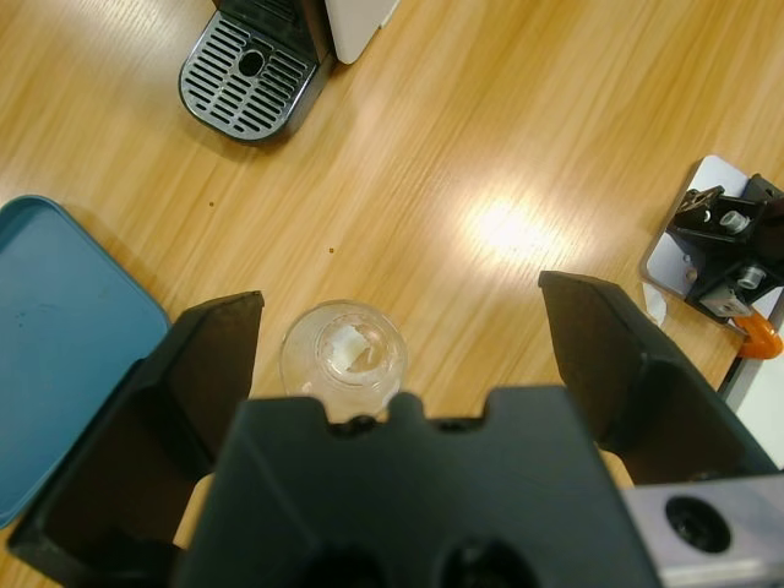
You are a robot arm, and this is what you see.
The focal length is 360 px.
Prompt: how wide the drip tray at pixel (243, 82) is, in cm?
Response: A grasp on the drip tray at pixel (243, 82) requires a jaw opening of about 8.2cm.

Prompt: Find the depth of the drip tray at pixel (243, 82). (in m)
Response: The distance between the lens and the drip tray at pixel (243, 82) is 0.256m.

